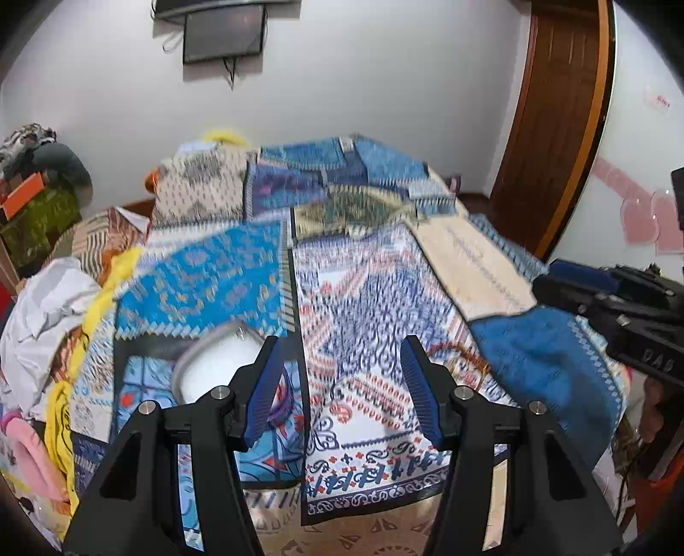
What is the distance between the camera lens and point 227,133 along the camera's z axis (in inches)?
45.99

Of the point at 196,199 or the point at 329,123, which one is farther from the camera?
the point at 329,123

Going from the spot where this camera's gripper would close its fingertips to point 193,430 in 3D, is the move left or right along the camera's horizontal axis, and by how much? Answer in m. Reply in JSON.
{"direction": "left", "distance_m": 0.042}

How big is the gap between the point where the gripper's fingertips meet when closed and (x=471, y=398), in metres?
0.074

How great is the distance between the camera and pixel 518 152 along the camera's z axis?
5.159 ft

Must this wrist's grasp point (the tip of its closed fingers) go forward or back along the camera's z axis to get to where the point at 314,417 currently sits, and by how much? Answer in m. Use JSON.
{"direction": "forward", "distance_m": 0.054}

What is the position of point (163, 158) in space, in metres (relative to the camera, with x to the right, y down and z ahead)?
(-0.994, -0.650, 1.099)

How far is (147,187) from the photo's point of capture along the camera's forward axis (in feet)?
1.901

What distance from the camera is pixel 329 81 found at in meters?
1.146

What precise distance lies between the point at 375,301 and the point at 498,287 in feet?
0.600

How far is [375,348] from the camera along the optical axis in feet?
0.683

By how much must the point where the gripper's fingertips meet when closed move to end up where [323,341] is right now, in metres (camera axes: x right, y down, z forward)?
(-0.019, 0.031, 0.126)

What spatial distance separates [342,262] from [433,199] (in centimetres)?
40.1

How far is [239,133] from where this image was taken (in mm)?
1195

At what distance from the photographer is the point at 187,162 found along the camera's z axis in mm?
502

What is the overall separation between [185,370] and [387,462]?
0.178 metres

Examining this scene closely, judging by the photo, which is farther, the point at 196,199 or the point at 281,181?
the point at 281,181

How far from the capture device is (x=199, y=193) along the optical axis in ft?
1.622

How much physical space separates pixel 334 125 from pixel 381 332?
57.17 inches

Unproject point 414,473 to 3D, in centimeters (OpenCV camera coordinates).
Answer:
(4.5, 12.3, 12.6)

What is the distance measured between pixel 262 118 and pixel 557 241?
5.466ft

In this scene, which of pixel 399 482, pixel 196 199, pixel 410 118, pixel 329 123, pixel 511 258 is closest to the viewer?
pixel 399 482

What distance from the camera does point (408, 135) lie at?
4.996 ft

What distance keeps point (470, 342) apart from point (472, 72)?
6.453 feet

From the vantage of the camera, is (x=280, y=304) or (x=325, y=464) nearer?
(x=325, y=464)

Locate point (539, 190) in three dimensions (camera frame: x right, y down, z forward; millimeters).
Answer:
(1430, -624, 1445)

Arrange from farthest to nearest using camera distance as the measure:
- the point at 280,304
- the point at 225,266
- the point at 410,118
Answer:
the point at 410,118 → the point at 225,266 → the point at 280,304
